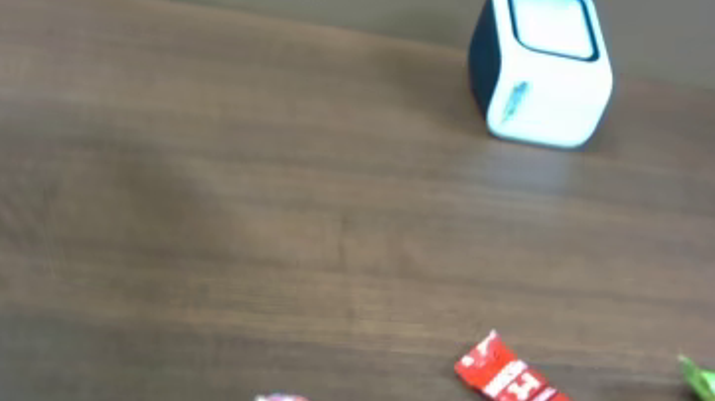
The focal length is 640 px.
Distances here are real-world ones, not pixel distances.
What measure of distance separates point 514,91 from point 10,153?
1.131ft

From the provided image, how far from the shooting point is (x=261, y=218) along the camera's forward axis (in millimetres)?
366

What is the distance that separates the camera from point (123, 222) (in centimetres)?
33.4

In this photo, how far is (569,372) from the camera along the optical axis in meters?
0.33

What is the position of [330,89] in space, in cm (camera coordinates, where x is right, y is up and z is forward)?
(-2.2, 8.5, 51.0)

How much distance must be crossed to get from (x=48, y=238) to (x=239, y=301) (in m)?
0.10

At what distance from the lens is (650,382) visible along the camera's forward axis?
1.123 ft

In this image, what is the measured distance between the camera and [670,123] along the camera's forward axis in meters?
0.62

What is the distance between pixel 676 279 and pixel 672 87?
33.3 centimetres

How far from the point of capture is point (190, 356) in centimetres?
27.8

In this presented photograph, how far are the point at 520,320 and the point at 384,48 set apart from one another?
1.052ft

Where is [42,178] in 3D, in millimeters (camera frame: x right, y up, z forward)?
(-176, 12, 344)

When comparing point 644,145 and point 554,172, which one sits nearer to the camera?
point 554,172

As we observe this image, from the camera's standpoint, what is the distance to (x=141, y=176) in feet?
1.21

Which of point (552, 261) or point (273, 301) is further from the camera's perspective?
point (552, 261)

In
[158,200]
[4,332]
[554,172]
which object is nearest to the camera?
[4,332]

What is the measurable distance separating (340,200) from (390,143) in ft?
0.28

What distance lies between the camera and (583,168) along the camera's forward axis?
20.04 inches

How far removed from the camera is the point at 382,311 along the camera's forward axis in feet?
1.09

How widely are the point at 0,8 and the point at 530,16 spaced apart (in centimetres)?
40.9

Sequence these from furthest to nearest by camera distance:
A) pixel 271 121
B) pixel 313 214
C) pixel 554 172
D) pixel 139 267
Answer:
1. pixel 554 172
2. pixel 271 121
3. pixel 313 214
4. pixel 139 267

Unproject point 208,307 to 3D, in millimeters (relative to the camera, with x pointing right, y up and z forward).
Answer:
(-73, -52, 303)

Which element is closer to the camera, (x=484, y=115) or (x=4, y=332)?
(x=4, y=332)
